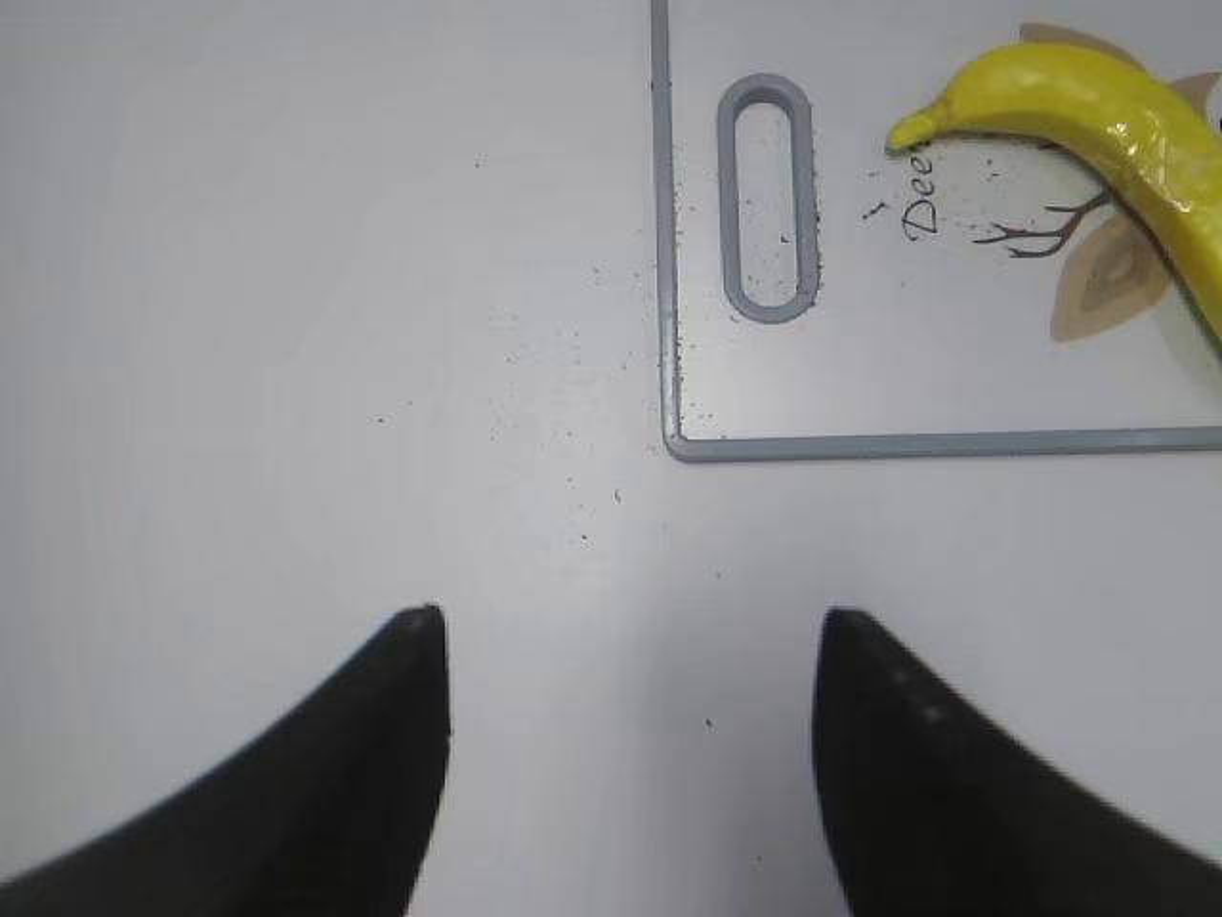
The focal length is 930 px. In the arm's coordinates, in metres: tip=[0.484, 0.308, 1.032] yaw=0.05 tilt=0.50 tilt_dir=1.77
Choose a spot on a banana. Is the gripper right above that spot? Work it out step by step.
Banana: pixel (1083, 100)
Going straight down, the gripper lands at: (675, 599)
Gap right in the picture: about 0.157 m
Gap up in the picture: about 0.193 m
Picture right, in the arm's axes = (cos(yaw), sin(yaw)) = (cos(0.05), sin(0.05)) = (0.999, 0.050)
Picture up, in the arm's axes = (-sin(yaw), cos(yaw)) = (-0.050, 0.999)
Move = gap right * picture right + gap up * picture up = 0.157 * (0.999, 0.050) + 0.193 * (-0.050, 0.999) = (0.147, 0.201) m
Goal = tip + move = (0.484, 0.308) + (0.147, 0.201) = (0.631, 0.509) m
Distance to move = sqrt(0.147^2 + 0.201^2) = 0.249 m
Lined up (within 0.02 m)? 0.249 >= 0.02, so no
